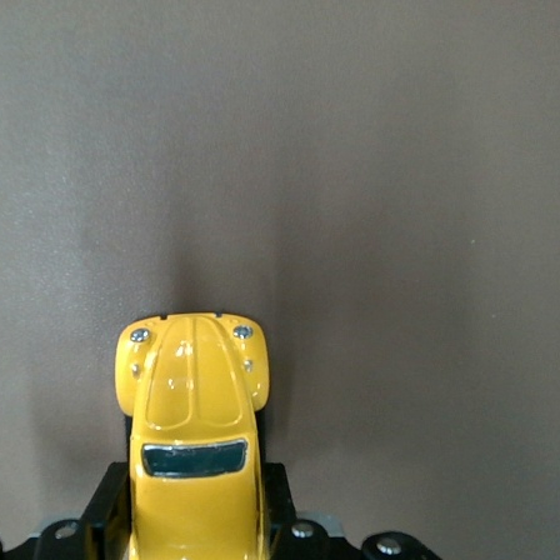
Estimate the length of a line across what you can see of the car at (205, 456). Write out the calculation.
Real span ≈ 3.6 cm
Endpoints: (129, 456), (259, 456)
Span in the image = 259 − 129 = 130 px
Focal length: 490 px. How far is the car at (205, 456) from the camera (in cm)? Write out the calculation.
Depth = focal length × real span ÷ span in the image = 490 × 3.6 ÷ 130 = 13.6 cm
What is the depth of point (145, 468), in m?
0.13
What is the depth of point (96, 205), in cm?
14.6
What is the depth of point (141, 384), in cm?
13.6
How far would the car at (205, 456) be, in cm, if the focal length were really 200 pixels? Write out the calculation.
Depth = focal length × real span ÷ span in the image = 200 × 3.6 ÷ 130 = 5.5 cm
